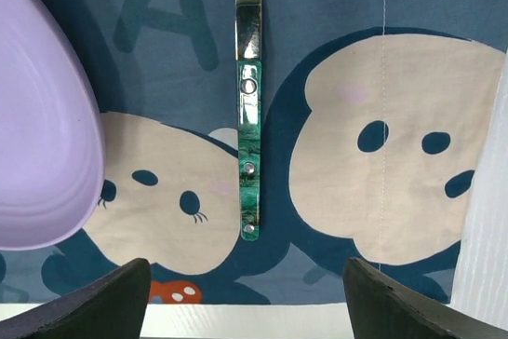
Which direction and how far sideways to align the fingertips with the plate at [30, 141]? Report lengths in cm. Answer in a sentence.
Centering the tool tip on the plate at [30, 141] calls for a sideways translation of 13.0 cm left.
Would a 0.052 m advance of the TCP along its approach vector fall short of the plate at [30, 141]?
yes
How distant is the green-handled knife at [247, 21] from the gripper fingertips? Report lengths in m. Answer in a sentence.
The green-handled knife at [247, 21] lies roughly 0.105 m from the fingertips.
